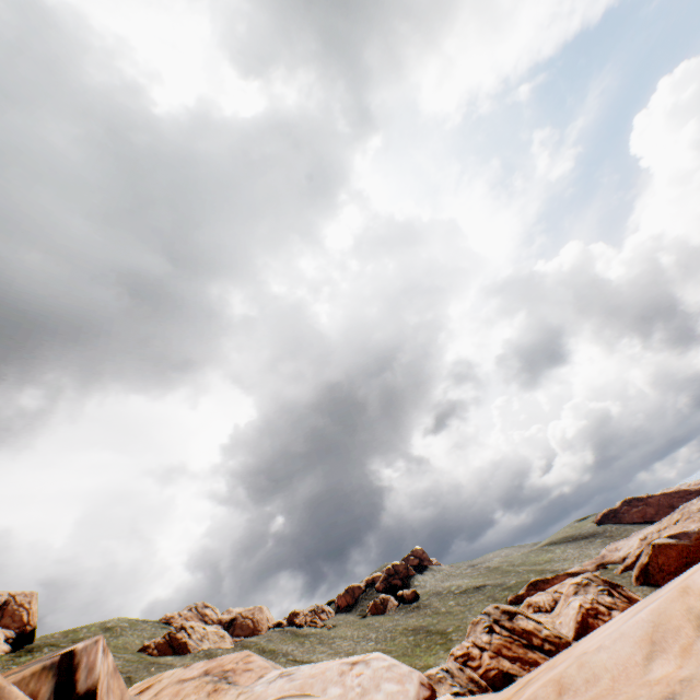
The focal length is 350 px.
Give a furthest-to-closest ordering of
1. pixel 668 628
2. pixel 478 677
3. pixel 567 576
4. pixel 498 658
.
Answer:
pixel 567 576 → pixel 498 658 → pixel 478 677 → pixel 668 628

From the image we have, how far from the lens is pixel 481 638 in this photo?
4466 centimetres

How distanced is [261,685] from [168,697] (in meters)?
5.01

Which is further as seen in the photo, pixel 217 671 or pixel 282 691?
pixel 217 671

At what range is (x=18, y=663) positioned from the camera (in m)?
61.8

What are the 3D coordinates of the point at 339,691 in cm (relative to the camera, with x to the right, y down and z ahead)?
(-48, 1579, 1617)

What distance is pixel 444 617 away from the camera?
6950 centimetres

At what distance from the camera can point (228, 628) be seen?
7919cm

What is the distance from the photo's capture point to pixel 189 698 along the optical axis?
698 inches

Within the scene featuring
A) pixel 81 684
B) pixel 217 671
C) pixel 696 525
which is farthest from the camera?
pixel 696 525

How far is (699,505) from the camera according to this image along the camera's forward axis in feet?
245

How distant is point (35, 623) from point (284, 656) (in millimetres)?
56398

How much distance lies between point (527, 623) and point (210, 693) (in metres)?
45.1

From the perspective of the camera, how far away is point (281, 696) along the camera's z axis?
26.5 feet

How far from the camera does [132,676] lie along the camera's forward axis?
58844mm

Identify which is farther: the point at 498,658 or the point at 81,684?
the point at 498,658

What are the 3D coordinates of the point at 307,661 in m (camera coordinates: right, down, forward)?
(-7.21, 53.29, 59.94)

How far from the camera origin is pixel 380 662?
17531mm

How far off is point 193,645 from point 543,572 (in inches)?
2977

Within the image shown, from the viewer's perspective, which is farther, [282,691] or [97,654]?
[282,691]

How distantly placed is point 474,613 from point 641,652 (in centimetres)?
8484

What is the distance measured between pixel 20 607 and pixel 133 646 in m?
25.5

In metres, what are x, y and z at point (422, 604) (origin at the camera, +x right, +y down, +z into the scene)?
(16.59, 57.99, 79.81)
